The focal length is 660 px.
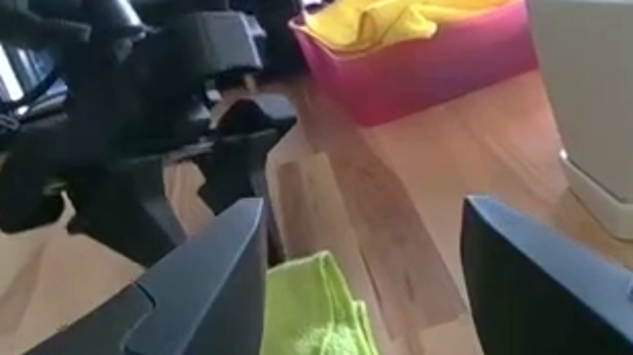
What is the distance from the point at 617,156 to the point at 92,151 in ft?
0.856

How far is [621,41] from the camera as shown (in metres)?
0.299

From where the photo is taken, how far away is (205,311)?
0.069 metres

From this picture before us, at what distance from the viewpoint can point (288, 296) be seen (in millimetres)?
369

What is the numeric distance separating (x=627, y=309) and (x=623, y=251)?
1.030ft

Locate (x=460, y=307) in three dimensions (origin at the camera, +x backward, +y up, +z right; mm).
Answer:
(-350, -66, 74)

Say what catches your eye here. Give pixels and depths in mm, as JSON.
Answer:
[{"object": "table", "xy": [362, 223], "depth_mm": 439}]

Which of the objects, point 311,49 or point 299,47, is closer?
point 311,49

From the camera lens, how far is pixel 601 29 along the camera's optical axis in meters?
0.304

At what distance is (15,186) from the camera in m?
0.327

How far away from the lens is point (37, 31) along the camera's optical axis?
28.6 centimetres

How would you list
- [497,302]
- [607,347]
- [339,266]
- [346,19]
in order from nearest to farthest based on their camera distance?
[607,347]
[497,302]
[339,266]
[346,19]

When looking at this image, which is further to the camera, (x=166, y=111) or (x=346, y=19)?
(x=346, y=19)

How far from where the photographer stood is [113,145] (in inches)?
11.70

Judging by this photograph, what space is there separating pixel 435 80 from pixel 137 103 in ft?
1.056

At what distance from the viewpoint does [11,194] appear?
328mm

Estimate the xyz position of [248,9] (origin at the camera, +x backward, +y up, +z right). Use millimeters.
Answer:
(-718, 186, -76)

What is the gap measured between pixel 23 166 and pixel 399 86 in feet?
1.045
